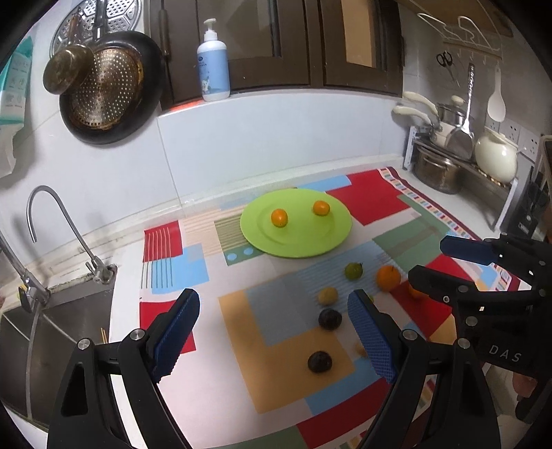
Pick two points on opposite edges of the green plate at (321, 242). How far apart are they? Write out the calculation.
True size ≈ 21.9 cm
Opposite edges: (239, 223), (352, 223)
Size in the image = 352 − 239 = 113 px
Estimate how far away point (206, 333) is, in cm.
25.7
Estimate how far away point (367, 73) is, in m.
0.45
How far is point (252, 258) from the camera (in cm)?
36.2
